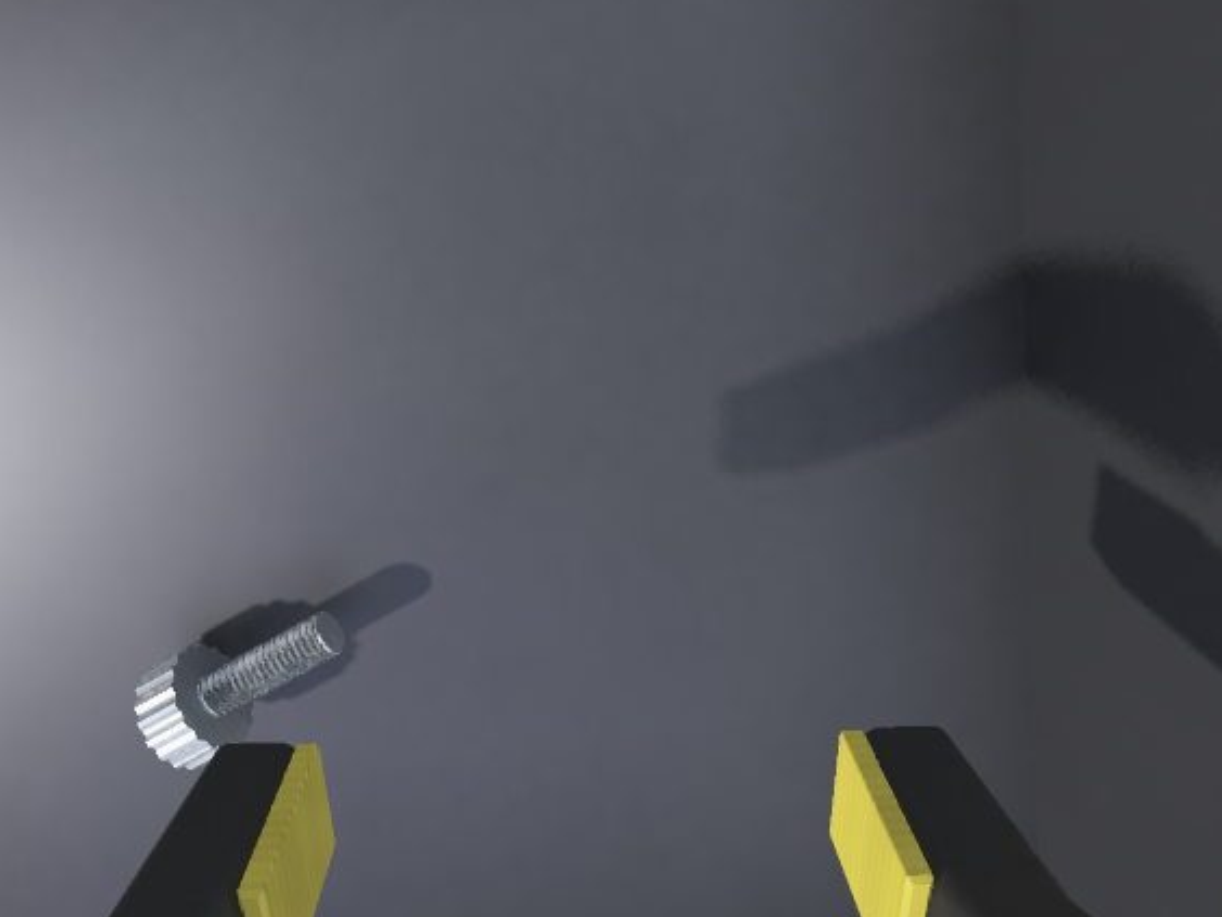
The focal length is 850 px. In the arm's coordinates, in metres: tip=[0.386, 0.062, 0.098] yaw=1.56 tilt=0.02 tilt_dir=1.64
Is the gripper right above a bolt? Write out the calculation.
Bolt: pixel (209, 694)
Going straight down, the gripper lands at: (566, 551)
Gap right in the image: about -0.061 m
Gap up in the image: about -0.018 m
Image right, in the arm's axes = (cos(yaw), sin(yaw)) = (cos(1.56), sin(1.56)) = (0.011, 1.000)
Image up, in the arm's axes = (-sin(yaw), cos(yaw)) = (-1.000, 0.011)
Move = gap right * image right + gap up * image up = -0.061 * (0.011, 1.000) + (-0.018) * (-1.000, 0.011) = (0.017, -0.061) m
Goal = tip + move = (0.386, 0.062) + (0.017, -0.061) = (0.403, 0.001) m
Length of the move = sqrt(0.017^2 + (-0.061)^2) = 0.063 m
Lined up (within 0.02 m)? 0.063 >= 0.02, so no
